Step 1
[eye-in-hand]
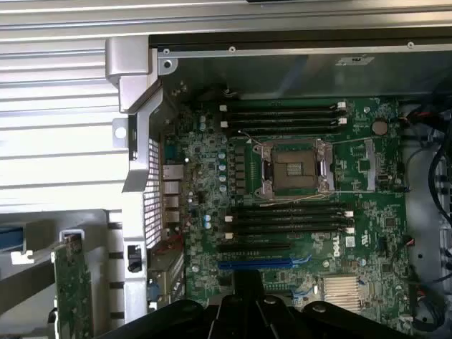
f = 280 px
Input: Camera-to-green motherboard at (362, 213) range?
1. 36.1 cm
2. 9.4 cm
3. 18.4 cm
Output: 1
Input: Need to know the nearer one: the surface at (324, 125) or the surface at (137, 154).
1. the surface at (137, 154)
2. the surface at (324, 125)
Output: 1
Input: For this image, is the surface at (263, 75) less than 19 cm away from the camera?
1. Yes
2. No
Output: 2
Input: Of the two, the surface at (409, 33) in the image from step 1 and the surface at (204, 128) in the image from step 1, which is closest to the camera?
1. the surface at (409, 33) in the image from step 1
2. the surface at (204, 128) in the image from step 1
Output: 1
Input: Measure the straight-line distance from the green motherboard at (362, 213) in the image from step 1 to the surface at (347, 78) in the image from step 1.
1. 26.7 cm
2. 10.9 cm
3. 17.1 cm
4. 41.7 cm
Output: 3
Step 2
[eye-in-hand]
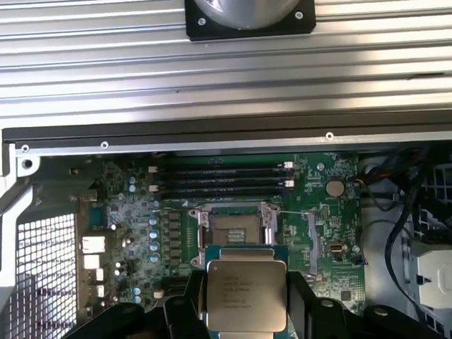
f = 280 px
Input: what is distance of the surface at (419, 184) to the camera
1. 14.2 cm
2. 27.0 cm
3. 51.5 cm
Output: 2
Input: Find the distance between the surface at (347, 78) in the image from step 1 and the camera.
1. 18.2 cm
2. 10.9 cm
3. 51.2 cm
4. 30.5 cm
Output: 4
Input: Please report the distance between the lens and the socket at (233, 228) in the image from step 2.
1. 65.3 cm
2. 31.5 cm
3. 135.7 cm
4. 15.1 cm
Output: 2
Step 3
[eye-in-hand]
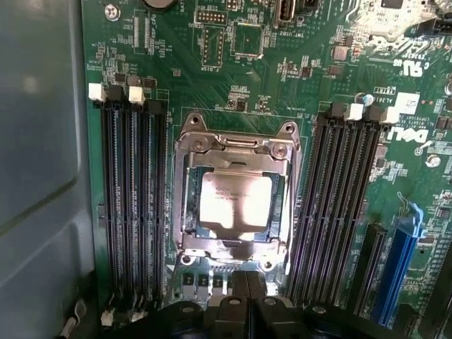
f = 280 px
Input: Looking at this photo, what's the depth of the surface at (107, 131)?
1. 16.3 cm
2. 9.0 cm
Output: 1
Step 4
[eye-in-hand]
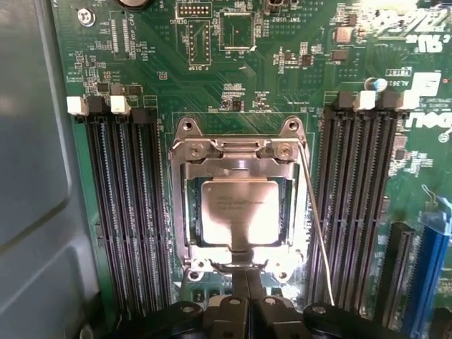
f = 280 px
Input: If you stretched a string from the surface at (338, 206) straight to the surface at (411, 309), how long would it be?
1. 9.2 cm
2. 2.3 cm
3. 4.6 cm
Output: 1
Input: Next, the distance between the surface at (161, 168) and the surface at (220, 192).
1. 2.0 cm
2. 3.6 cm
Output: 2
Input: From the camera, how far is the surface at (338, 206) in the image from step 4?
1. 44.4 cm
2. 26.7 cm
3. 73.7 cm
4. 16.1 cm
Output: 4
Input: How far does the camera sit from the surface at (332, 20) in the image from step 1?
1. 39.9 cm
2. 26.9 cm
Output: 1
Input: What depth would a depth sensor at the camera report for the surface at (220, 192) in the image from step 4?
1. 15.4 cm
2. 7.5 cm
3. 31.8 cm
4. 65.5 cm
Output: 1
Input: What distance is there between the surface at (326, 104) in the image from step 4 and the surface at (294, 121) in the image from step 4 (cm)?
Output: 1.8 cm
